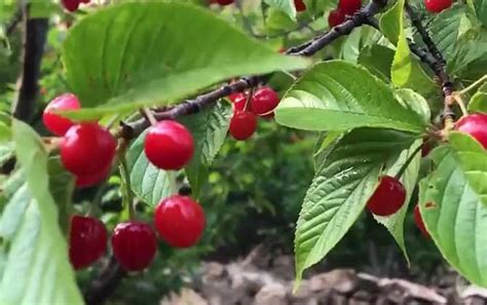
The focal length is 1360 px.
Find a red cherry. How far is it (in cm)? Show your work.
Position in the image: (87, 149)
Edges: (61, 160), (114, 138)
Size in pixels = √((114 − 61)² + (160 − 138)²) = 57 px
Physical size ≈ 1.9 cm
Distance from the camera = focal length × physical size ÷ size in pixels = 1360 × 1.9 ÷ 57 = 45.3 cm
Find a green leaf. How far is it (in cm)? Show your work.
Position in the image: (342, 190)
Edges: (297, 282), (383, 130)
Size in pixels = √((383 − 297)² + (282 − 130)²) = 175 px
Physical size ≈ 7.1 cm
Distance from the camera = focal length × physical size ÷ size in pixels = 1360 × 7.1 ÷ 175 = 55.2 cm
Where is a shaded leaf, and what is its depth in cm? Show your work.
Position in the image: (344, 102)
Edges: (285, 96), (420, 116)
Size in pixels = √((420 − 285)² + (116 − 96)²) = 136 px
Physical size ≈ 5.3 cm
Distance from the camera = focal length × physical size ÷ size in pixels = 1360 × 5.3 ÷ 136 = 53.0 cm
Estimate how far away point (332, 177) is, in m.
0.558
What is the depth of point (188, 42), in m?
0.418
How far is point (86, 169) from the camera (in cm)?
43.7
